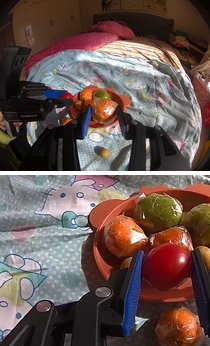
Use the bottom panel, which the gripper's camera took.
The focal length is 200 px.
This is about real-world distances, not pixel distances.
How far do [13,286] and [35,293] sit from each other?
29mm

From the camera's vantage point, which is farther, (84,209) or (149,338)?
(84,209)

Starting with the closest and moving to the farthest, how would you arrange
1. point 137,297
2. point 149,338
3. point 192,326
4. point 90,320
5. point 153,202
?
point 90,320 → point 137,297 → point 192,326 → point 149,338 → point 153,202

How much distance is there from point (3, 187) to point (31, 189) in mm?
58

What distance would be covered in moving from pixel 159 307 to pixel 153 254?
0.08 metres

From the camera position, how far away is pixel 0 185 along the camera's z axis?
0.811 feet

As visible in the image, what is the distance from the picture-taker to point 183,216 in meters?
0.19

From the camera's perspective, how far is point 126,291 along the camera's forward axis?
8.7 centimetres

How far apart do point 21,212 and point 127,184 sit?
0.14 metres

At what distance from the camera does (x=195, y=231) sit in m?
0.17

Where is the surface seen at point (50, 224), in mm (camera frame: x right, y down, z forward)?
(-62, -37, 216)

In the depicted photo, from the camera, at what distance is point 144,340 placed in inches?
6.61

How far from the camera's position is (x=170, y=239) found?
167 millimetres

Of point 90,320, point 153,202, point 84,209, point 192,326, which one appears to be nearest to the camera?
point 90,320

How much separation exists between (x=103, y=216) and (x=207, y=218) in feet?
0.36

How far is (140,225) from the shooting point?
0.656ft

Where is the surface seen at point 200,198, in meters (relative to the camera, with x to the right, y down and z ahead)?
(0.112, -0.071, 0.206)

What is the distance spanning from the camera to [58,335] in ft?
0.26

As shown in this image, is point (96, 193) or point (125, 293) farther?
point (96, 193)

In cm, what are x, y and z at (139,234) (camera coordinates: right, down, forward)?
(3.3, -2.5, 18.6)

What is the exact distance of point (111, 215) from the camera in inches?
8.43

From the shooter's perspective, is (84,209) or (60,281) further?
(84,209)
